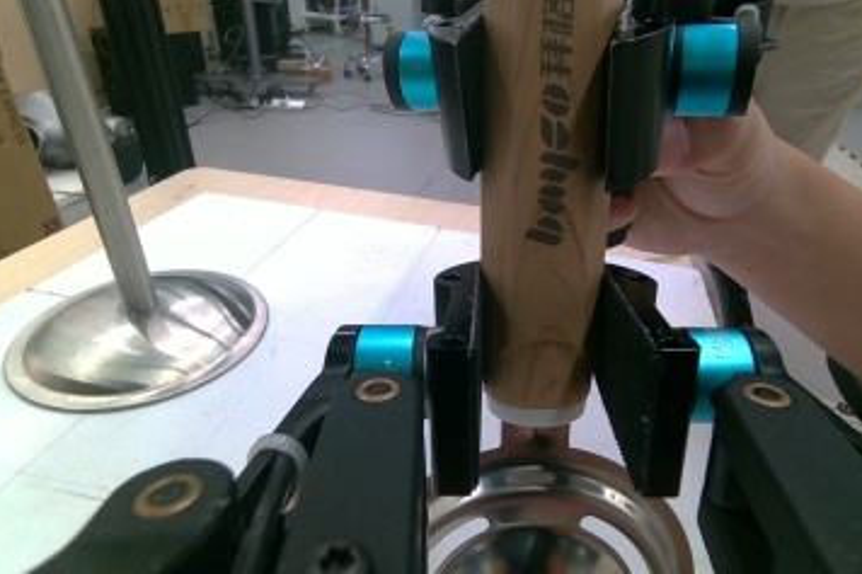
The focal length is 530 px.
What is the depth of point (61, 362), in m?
0.315
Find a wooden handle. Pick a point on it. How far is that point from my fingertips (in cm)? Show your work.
Where the fingertips would meet: at (534, 318), depth ≈ 11.4 cm
Wooden handle: at (548, 27), depth ≈ 8.4 cm
Ahead = object depth - fingertip depth = 8.4 - 11.4 = -3.0 cm
Right of the fingertips ≈ 0.0 cm
Down from the fingertips ≈ -4.9 cm
Distance = sqrt(ahead^2 + right^2 + down^2) = sqrt((-3.0)^2 + 0.0^2 + (-4.9)^2) = 5.7 cm
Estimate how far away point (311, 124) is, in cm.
303.0
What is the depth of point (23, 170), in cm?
150.9
